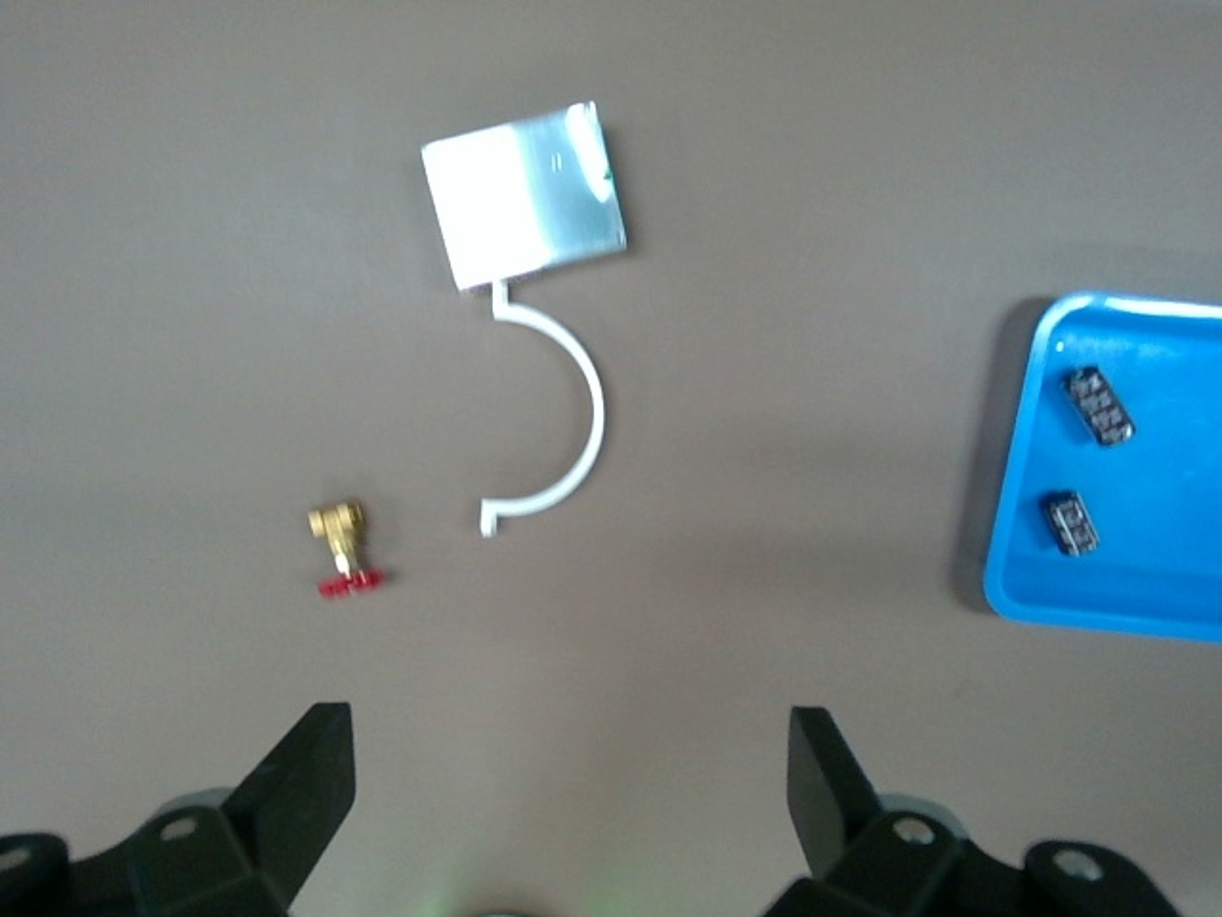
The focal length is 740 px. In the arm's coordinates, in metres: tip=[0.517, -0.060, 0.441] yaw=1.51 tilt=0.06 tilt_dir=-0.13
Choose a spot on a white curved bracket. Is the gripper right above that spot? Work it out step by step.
White curved bracket: at (516, 314)
Where the gripper would land: (606, 465)
Error right in the picture ≈ -0.064 m
Error up in the picture ≈ 0.121 m
Picture right, in the arm's axes = (cos(yaw), sin(yaw)) = (cos(1.51), sin(1.51)) = (0.061, 0.998)
Picture up, in the arm's axes = (-sin(yaw), cos(yaw)) = (-0.998, 0.061)
Move = error right · picture right + error up · picture up = -0.064 · (0.061, 0.998) + 0.121 · (-0.998, 0.061) = (-0.125, -0.056) m
Target = tip + move = (0.517, -0.060) + (-0.125, -0.056) = (0.392, -0.116) m
Length of the move = √((-0.125)² + (-0.056)²) = 0.137 m
Lined up (within 0.02 m)? 0.137 ≥ 0.02, so no
